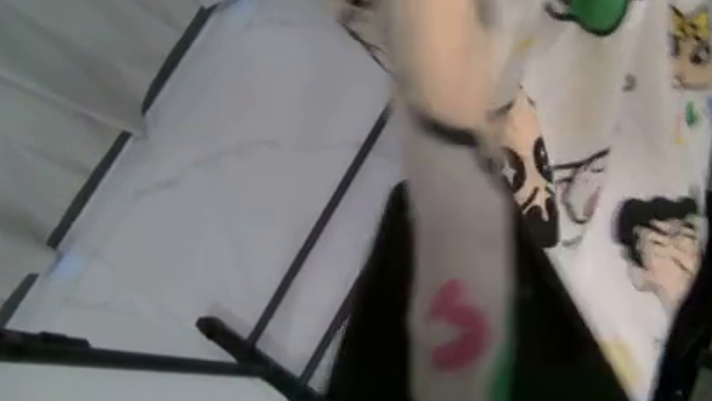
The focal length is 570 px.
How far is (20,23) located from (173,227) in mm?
527

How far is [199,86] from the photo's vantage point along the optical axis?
1460mm

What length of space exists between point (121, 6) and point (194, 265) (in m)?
0.640

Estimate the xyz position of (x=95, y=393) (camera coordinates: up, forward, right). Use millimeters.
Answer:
(-426, 1282, -571)

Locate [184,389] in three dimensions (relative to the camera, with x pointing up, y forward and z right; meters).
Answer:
(-0.394, 1.199, -0.354)

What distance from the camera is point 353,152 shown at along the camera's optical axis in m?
1.230

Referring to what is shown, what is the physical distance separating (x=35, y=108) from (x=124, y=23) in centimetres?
28.3

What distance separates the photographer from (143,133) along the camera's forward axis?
4.797ft

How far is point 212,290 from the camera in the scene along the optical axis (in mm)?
1255

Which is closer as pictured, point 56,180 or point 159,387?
point 159,387

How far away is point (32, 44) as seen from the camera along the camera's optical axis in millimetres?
1246

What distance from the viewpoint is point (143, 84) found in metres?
1.467

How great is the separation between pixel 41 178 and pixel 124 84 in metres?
0.296

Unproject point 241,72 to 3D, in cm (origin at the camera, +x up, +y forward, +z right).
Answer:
(31.6, 142.5, -27.8)

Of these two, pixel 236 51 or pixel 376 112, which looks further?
pixel 236 51

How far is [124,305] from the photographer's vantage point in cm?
132.9

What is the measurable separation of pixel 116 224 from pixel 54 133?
0.250 metres

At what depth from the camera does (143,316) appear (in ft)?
4.266

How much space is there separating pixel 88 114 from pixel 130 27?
0.240 meters

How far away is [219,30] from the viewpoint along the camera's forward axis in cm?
149.8

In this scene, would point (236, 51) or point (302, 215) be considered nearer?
point (302, 215)
